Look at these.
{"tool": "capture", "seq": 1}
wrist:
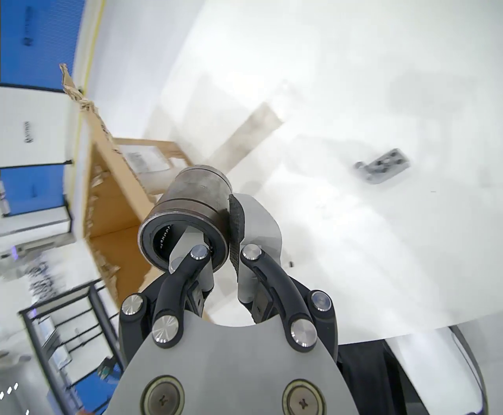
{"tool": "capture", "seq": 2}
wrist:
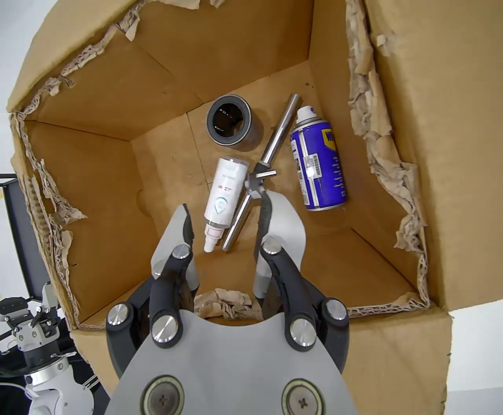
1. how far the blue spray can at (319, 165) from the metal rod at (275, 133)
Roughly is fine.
7 cm or so.
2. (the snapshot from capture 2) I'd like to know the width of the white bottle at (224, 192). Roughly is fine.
I'd estimate 4 cm.
